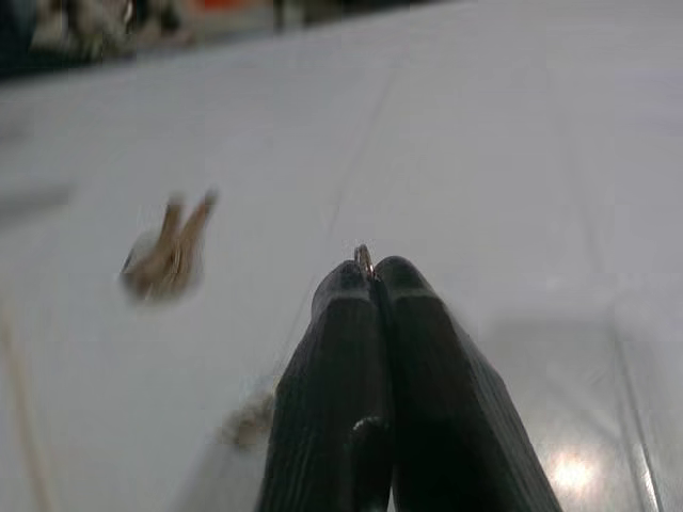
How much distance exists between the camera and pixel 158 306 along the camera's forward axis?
0.493 ft

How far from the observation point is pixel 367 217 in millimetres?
184

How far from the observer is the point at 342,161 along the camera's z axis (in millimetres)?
214

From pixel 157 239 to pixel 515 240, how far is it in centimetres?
14.5

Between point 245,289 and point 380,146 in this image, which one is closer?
point 245,289

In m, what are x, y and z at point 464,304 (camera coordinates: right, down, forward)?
(0.043, 0.019, 0.153)

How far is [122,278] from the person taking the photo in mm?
159

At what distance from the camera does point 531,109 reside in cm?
26.0

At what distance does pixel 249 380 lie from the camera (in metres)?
0.13

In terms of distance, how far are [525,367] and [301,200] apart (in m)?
0.11

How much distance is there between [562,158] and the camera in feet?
0.73

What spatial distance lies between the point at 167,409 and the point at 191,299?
41 millimetres

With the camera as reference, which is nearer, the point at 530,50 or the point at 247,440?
the point at 247,440

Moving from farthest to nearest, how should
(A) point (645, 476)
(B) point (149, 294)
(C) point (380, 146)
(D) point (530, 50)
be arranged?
(D) point (530, 50)
(C) point (380, 146)
(B) point (149, 294)
(A) point (645, 476)

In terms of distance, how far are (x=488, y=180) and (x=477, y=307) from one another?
7.9 cm

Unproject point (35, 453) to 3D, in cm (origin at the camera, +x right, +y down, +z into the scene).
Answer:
(-8.3, 5.5, 11.8)

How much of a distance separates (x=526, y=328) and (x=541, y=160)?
0.11 metres

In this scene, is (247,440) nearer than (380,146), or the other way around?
(247,440)

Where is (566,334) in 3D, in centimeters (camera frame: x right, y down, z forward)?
(7.5, 2.8, 14.5)

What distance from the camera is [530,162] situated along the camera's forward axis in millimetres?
218

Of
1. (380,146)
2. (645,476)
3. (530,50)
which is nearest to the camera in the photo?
(645,476)

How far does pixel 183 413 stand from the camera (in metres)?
0.12

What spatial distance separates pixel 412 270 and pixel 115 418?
94 mm
